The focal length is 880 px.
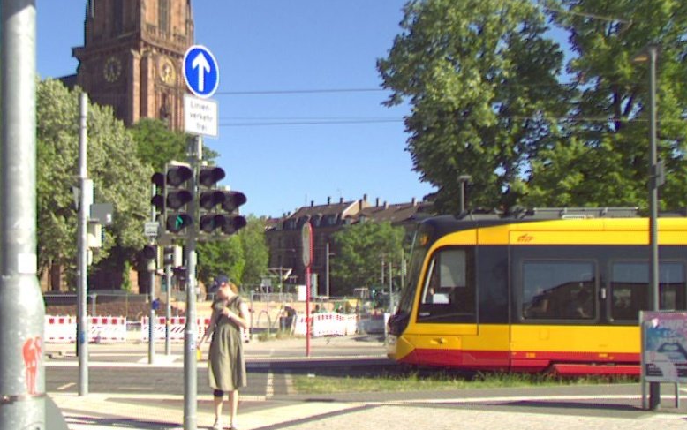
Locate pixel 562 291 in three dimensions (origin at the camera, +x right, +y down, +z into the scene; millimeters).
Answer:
(4805, 1723, 21167)

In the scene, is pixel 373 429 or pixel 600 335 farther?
pixel 600 335

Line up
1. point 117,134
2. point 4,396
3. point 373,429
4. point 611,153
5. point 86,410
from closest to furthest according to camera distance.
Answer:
point 373,429 < point 86,410 < point 4,396 < point 611,153 < point 117,134

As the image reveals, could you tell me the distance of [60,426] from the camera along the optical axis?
1082 centimetres

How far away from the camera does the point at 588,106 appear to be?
2070 inches

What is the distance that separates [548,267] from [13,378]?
12.3 m

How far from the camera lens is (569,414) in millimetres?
11804

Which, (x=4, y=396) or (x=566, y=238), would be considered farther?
(x=566, y=238)

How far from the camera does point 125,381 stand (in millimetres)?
17880

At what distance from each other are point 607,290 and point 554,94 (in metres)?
35.3

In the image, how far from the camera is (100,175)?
56.5 metres

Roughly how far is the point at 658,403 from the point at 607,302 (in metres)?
6.84

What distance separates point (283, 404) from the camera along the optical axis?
13578mm

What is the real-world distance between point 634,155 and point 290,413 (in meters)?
38.1

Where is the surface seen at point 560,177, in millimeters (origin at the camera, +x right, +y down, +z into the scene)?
(10680, -1728, 48192)

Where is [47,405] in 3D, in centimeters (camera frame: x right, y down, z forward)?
(-444, 280, 1264)

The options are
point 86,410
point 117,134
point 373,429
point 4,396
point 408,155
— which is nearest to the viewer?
point 373,429

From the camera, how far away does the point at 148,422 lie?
11223mm

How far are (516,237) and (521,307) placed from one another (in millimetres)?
1385

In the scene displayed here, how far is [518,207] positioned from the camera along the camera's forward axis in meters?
19.9

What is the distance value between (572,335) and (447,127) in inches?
1142

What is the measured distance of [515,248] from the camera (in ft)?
61.3

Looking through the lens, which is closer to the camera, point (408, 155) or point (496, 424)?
point (496, 424)
